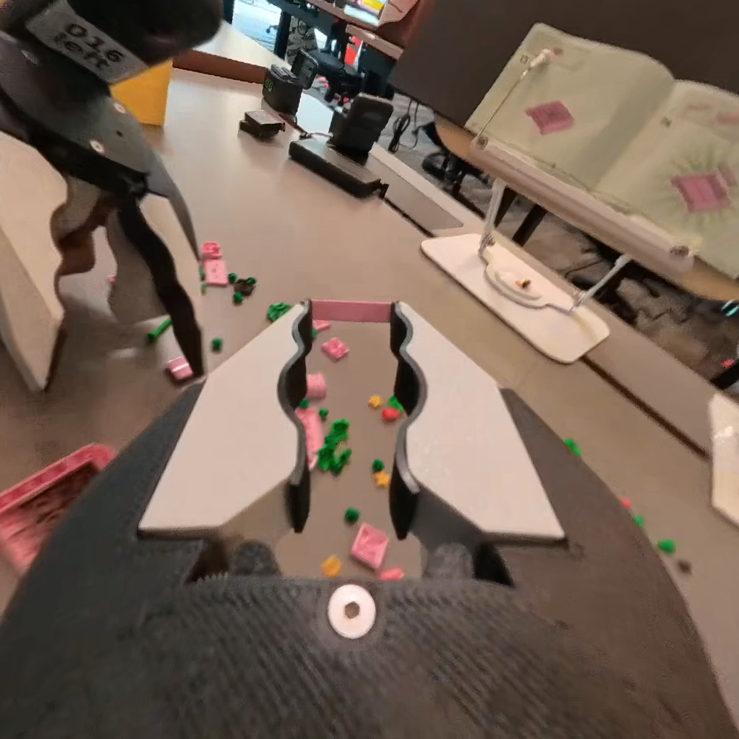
**Say whether the long pink plate near (351, 312) is located less than 6.7 cm from the camera that shot this. Write 1 for yes and 0 for no.**
0

**Which is farther out, the spot at (69, 182) or the spot at (734, 586)?**
The spot at (734, 586) lies farther out.

**Work out how far the spot at (296, 554) is from the camera's viewpoint.**
It's roughly 19.9 cm from the lens.

**Kindly provide the distance between the long pink plate near (351, 312) and the spot at (734, 586).**
~33.7 cm

**How far does the spot at (279, 125) lie from the point of view of this shot?**
Maybe 54.4 cm.

**What's the distance from my viewpoint to the spot at (222, 58)?**
It's 68.1 cm away.

**how much further is the spot at (339, 56) than the spot at (529, 517) from the cam**
254.9 cm more distance.

**Give me the direct distance from the spot at (279, 125) to the spot at (339, 56).**
Approximately 281.2 cm.

